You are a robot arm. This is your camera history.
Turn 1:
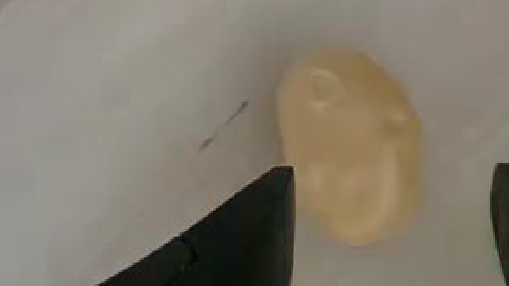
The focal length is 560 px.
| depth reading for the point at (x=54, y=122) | 183 mm |
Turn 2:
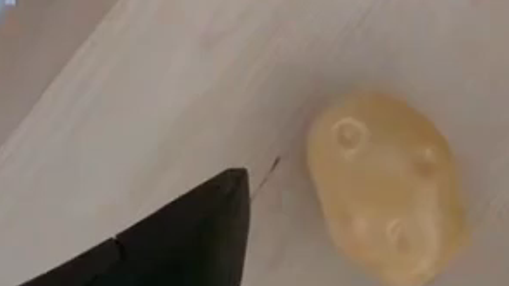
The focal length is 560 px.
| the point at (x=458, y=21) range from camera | 181 mm |
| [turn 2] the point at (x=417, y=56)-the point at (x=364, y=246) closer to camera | The point at (x=364, y=246) |
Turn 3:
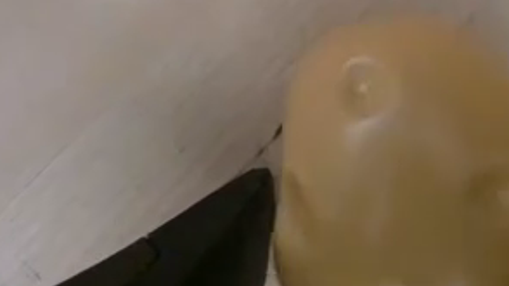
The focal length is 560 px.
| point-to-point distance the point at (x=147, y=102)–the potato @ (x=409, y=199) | 53 mm |
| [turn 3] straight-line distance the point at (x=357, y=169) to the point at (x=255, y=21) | 38 mm |
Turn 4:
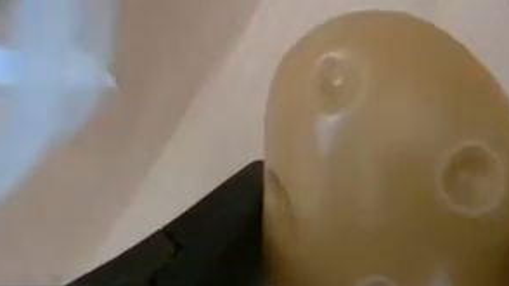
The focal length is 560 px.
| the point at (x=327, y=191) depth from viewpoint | 77 mm |
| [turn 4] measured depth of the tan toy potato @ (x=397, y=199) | 74 mm |
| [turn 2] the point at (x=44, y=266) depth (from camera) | 70 mm |
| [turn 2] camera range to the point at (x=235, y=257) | 104 mm |
